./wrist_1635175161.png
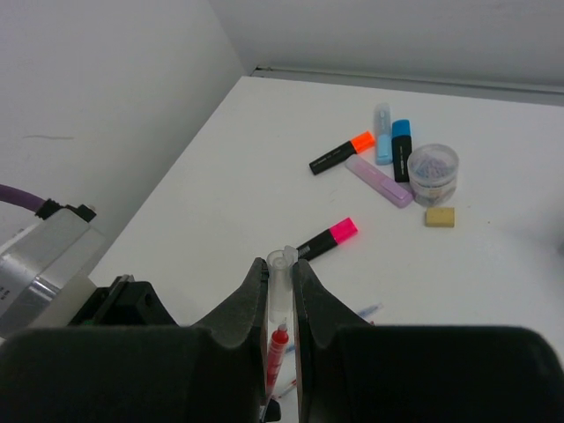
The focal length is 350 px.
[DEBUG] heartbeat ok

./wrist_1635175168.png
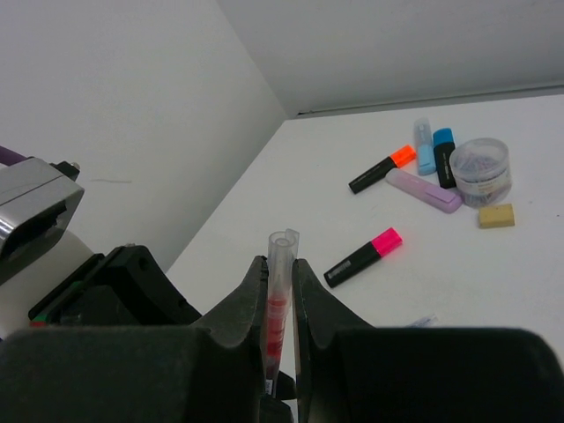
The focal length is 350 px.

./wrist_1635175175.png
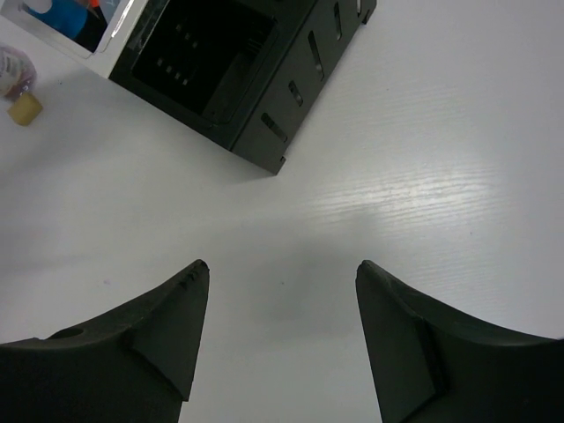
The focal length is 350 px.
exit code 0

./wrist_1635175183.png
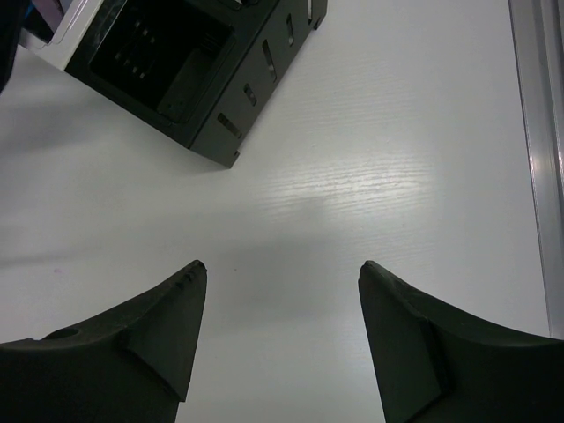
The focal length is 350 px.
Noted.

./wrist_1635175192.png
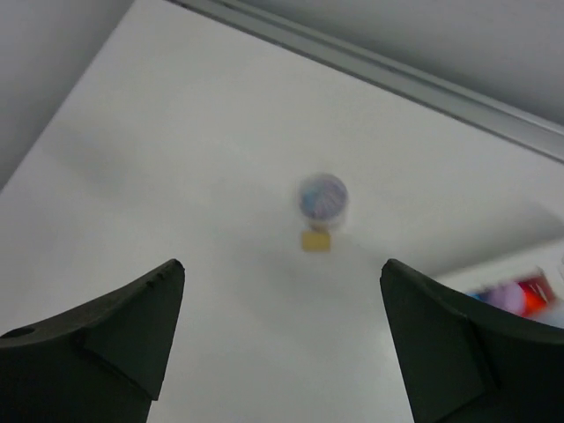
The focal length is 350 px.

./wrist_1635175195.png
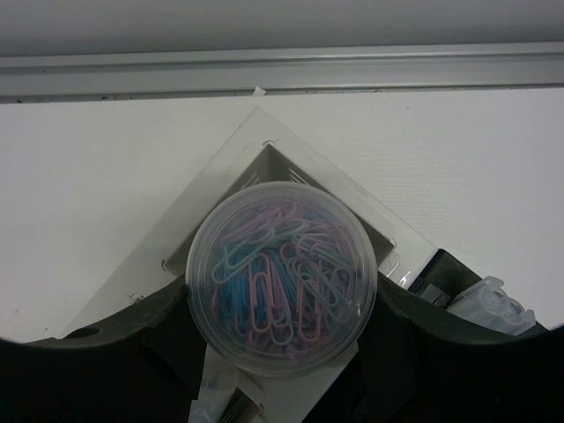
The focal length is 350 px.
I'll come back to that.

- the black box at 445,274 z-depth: 151 mm.
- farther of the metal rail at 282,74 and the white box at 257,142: The metal rail.
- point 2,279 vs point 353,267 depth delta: 177 mm.
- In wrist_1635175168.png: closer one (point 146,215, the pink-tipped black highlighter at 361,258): The pink-tipped black highlighter at 361,258.
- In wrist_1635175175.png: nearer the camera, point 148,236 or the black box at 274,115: The black box at 274,115.
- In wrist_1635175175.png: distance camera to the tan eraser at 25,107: 394 mm.
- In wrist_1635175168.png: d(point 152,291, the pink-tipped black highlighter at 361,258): 291 mm.
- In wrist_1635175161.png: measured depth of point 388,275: 419 mm.
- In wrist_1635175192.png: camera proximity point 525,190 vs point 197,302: Point 525,190.
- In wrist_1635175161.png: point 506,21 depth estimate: 475 mm.
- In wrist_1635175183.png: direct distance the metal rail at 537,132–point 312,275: 273 mm.
